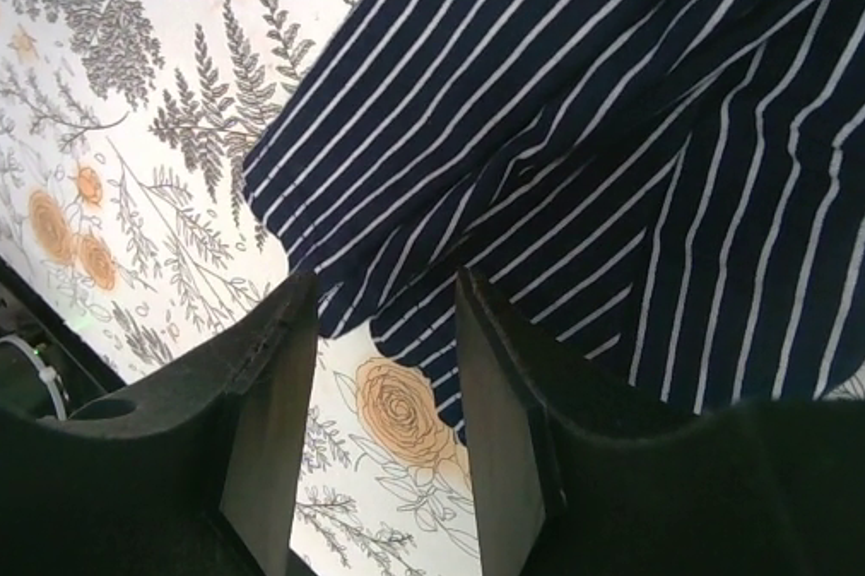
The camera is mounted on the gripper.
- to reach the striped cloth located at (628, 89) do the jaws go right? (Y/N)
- Y
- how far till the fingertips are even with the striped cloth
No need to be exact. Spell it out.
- nine millimetres
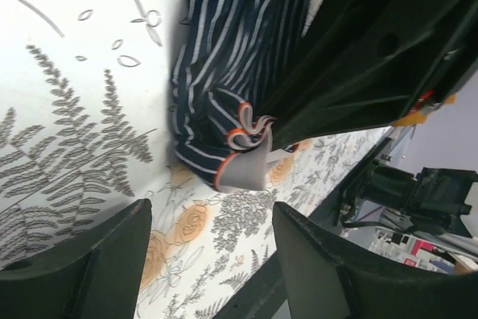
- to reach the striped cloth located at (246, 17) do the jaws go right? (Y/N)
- Y
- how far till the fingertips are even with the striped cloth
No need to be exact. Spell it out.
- sixty-six millimetres
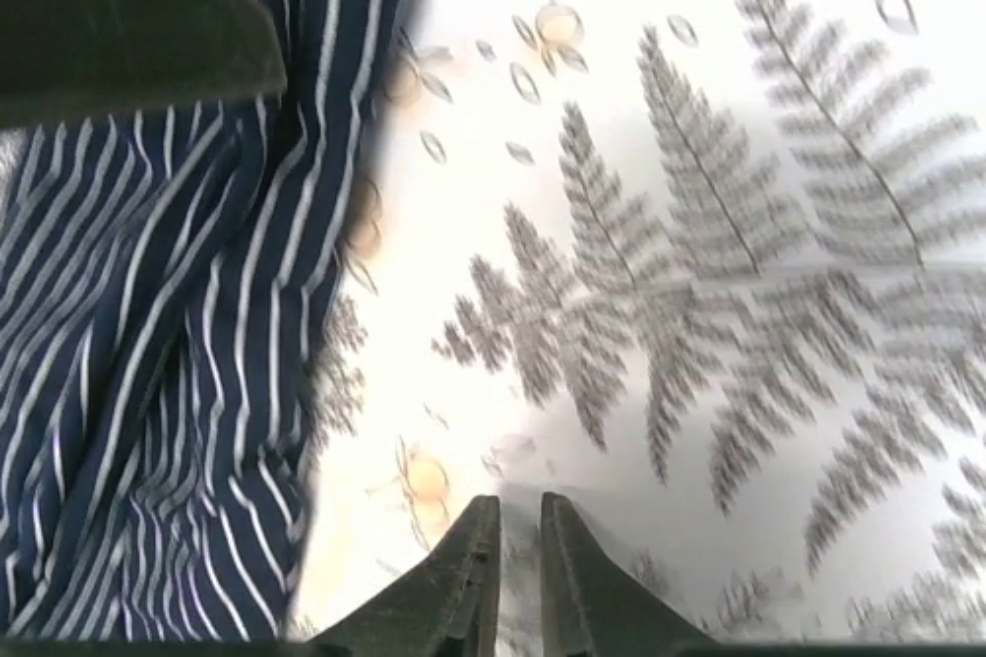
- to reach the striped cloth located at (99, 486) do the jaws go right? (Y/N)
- N
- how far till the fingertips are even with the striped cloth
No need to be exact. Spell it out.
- twenty-one millimetres
